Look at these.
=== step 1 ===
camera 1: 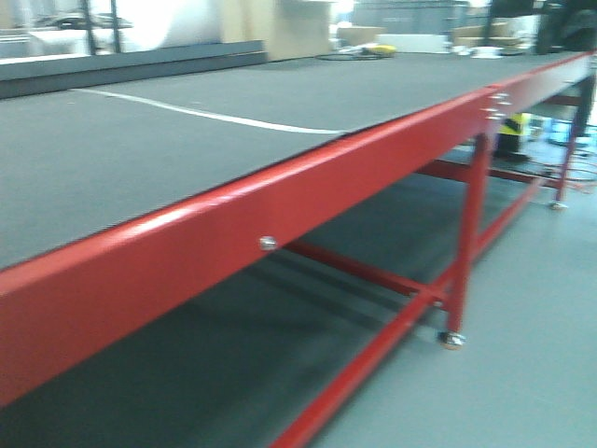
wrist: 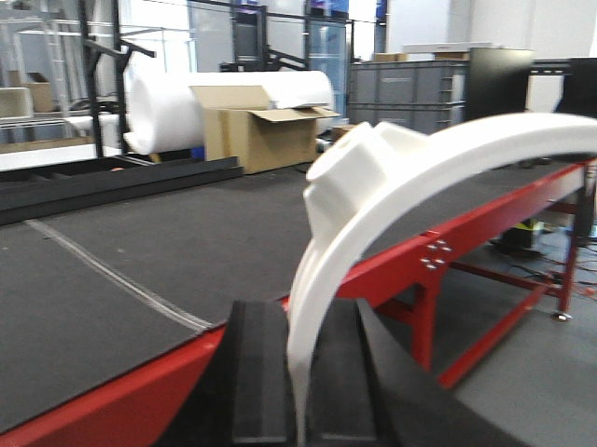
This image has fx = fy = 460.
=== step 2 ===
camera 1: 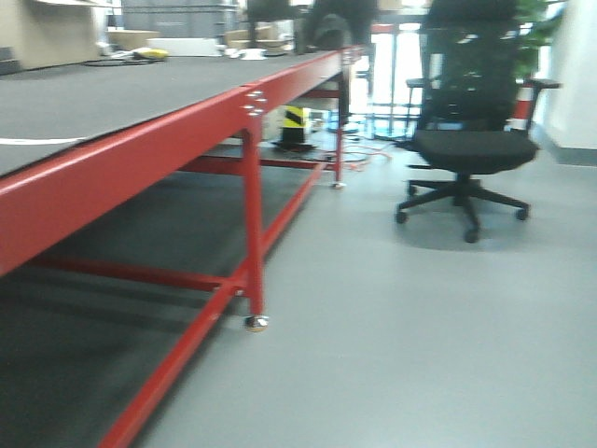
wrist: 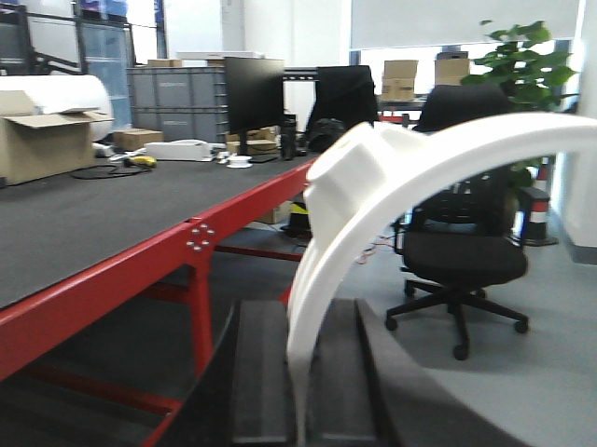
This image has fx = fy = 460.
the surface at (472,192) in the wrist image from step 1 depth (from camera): 149.6 cm
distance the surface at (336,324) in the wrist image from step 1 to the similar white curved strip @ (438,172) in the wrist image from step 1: 4.2 cm
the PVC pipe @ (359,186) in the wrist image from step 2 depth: 9.6 cm
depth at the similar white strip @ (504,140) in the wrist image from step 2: 8.3 cm
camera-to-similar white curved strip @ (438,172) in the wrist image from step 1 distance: 9.8 cm
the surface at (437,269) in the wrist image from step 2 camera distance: 178.8 cm
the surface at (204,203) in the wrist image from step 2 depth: 141.3 cm
